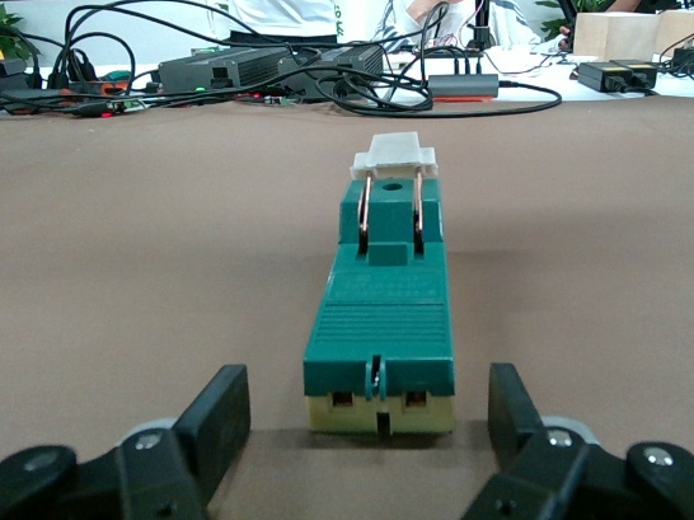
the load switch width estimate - 0.04m
